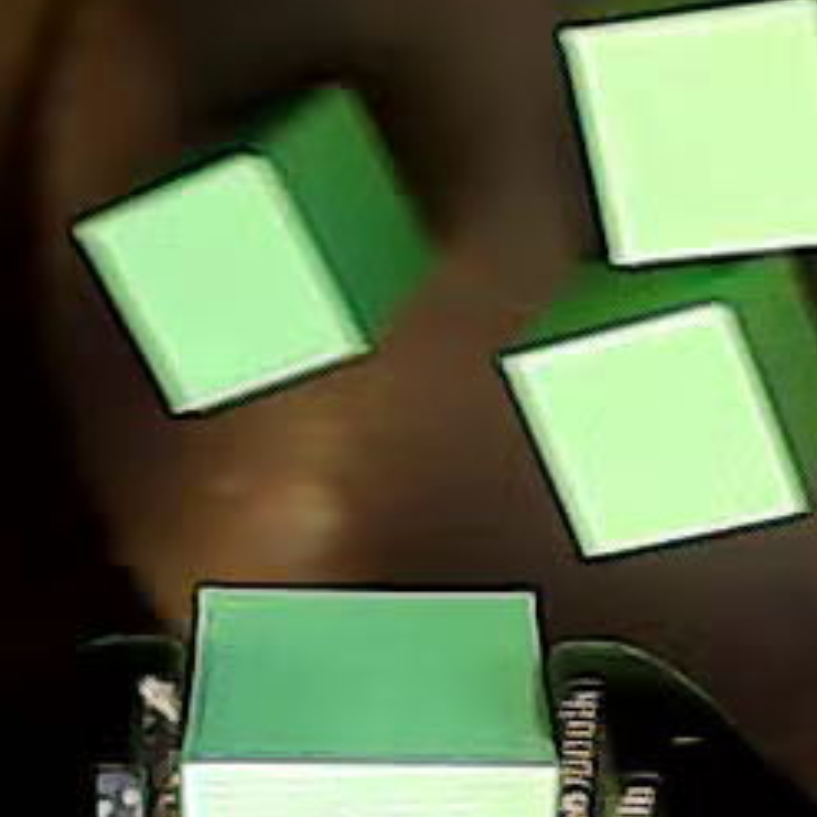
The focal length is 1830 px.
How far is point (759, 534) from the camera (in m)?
0.213
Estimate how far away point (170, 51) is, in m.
0.217
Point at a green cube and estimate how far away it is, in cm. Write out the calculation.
Pixel: (253, 272)
Endpoints: (134, 335), (397, 190)
Span in the image = √((397 - 134)² + (335 - 190)²) = 300 px
Physical span ≈ 3.4 cm
Distance from the camera = focal length · physical span / span in the image = 1830 · 3.4 / 300 = 20.7 cm
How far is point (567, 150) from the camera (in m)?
0.203
